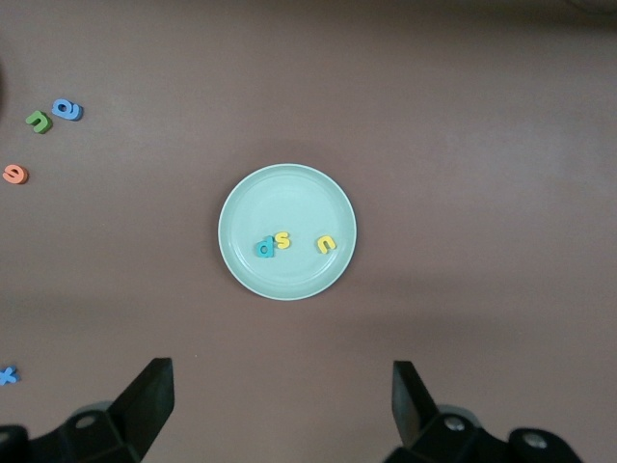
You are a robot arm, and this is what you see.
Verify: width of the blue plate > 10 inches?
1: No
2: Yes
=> 1
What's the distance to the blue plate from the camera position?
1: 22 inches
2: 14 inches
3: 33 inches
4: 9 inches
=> 1
